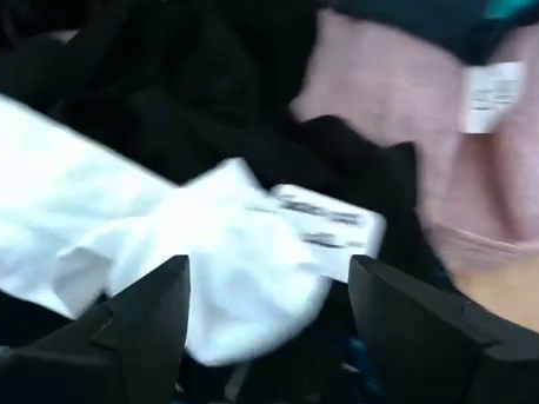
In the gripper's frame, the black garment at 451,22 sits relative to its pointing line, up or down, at 9 cm up.
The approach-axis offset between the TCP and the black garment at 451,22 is 21 cm.
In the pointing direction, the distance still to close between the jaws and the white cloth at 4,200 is 6 cm.
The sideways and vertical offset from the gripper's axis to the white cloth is 11 cm to the left and 0 cm up.
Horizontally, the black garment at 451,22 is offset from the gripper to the right.
